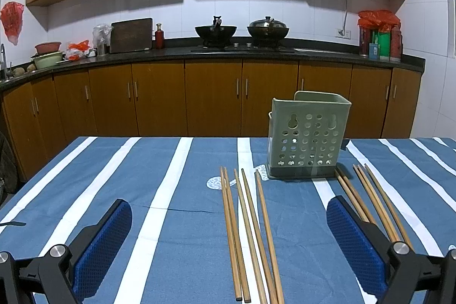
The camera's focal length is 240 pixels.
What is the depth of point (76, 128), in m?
1.681
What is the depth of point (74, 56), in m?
1.815
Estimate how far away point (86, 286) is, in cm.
6.2
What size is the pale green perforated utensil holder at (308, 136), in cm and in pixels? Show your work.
Physical span: about 15.9 cm
Edge pixels: (306, 178), (311, 91)
Span in the image = sqrt((311 - 306)^2 + (178 - 91)^2) = 87 px
